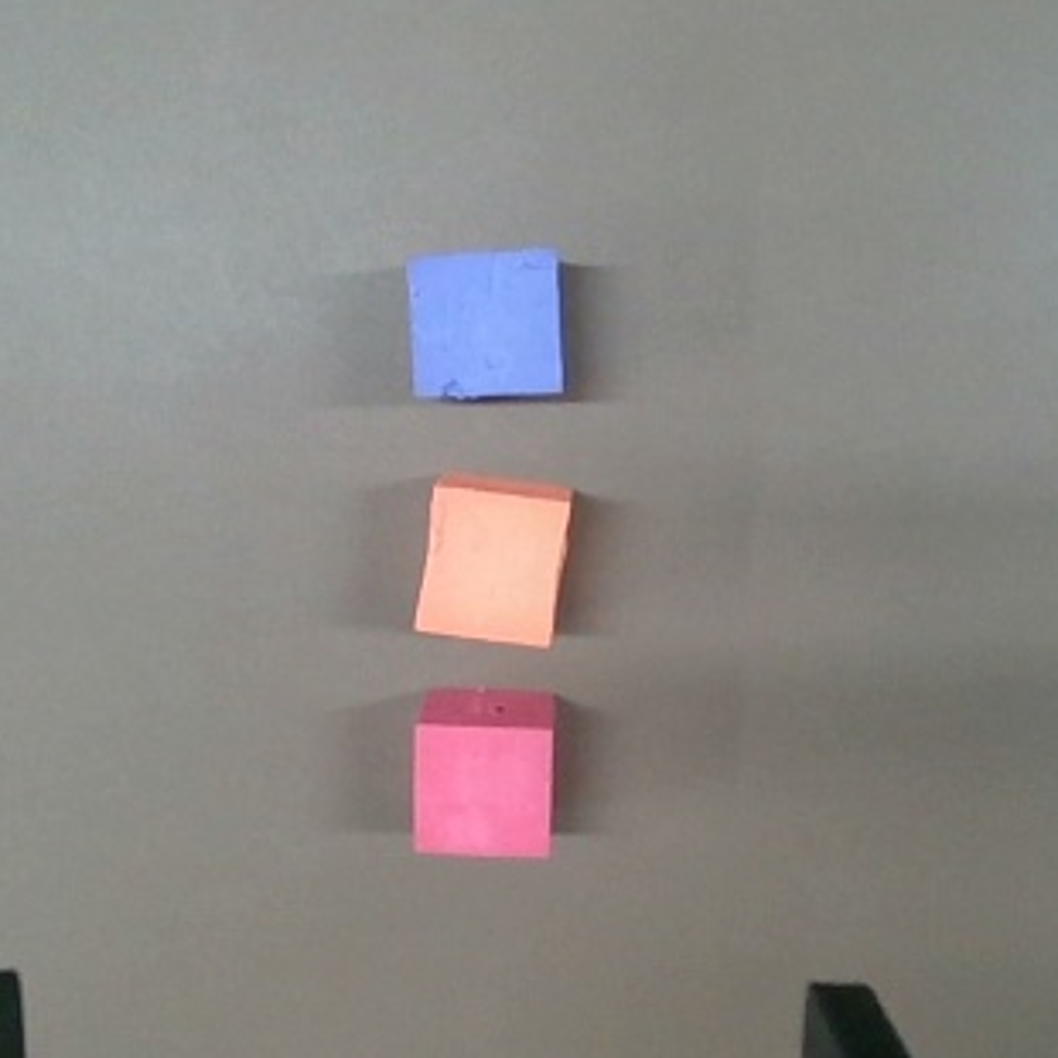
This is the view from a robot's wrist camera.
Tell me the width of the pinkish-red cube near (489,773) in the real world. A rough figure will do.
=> 6 cm
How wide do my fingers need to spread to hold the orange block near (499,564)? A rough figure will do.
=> 6 cm
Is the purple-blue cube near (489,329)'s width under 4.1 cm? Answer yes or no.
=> No
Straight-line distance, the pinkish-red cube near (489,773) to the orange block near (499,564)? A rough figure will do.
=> 9 cm
